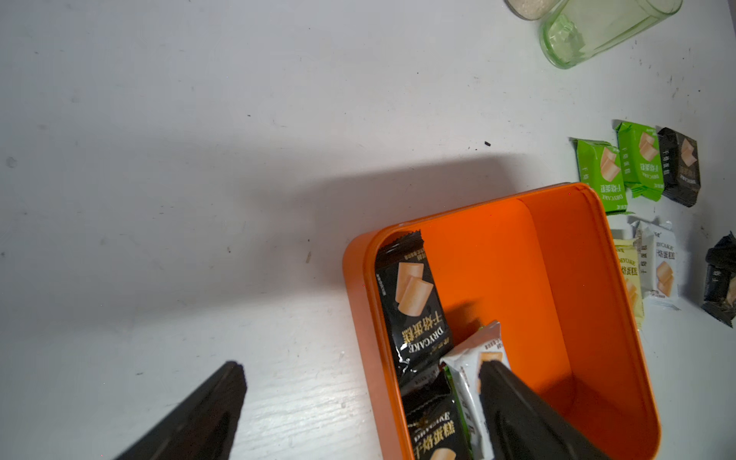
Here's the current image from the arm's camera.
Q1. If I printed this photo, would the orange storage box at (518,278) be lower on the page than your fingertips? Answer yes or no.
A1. no

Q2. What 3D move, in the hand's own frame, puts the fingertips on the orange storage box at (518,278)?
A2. 13.5 cm right, 5.3 cm down, 12.0 cm forward

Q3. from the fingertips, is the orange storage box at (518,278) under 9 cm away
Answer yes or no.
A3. no

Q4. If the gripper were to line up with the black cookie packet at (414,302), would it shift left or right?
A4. right

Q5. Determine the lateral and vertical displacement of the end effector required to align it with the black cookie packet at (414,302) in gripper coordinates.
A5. 3.2 cm right, 2.6 cm down

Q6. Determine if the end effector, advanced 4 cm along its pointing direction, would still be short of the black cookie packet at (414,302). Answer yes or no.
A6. yes

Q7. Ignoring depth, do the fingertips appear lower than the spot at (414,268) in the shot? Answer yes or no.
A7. yes

